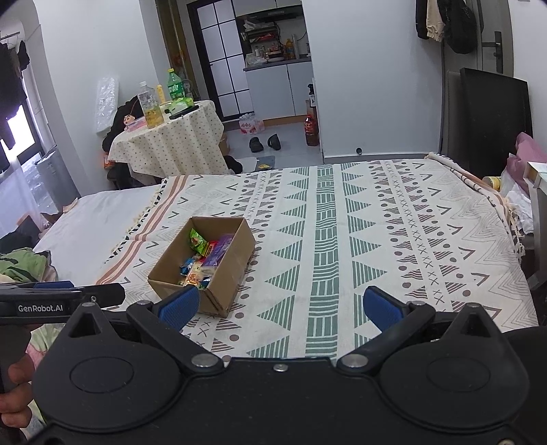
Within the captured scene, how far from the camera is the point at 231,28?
8.574 ft

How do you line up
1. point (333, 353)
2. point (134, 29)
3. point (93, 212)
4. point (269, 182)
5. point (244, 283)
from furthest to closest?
point (134, 29)
point (93, 212)
point (269, 182)
point (244, 283)
point (333, 353)

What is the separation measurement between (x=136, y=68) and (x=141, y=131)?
1.034 metres

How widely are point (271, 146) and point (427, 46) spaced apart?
1624 mm

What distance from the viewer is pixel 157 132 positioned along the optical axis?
3.270 ft

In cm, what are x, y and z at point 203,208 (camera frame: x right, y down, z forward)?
(-26.1, -5.6, 84.4)

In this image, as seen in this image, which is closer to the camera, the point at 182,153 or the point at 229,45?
the point at 182,153

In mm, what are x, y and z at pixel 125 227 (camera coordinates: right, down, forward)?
(-591, 10, 843)

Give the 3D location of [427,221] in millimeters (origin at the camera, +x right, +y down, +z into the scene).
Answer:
(376, -9, 576)

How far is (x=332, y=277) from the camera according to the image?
0.505 m

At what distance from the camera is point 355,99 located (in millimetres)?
1571

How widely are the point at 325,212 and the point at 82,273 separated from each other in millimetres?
826

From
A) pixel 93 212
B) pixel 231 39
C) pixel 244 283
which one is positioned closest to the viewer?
pixel 244 283

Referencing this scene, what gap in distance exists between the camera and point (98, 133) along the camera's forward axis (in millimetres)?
1516

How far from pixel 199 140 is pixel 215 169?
0.578ft

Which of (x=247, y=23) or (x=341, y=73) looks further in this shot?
(x=247, y=23)

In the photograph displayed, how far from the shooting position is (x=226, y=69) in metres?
3.021

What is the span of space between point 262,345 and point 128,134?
1.241 meters

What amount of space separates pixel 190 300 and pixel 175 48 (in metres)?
3.886

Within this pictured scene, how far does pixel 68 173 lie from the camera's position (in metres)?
1.605

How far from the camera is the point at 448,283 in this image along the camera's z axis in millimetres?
421

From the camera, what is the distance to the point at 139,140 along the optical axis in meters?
1.001

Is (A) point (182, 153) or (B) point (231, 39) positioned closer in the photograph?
(A) point (182, 153)
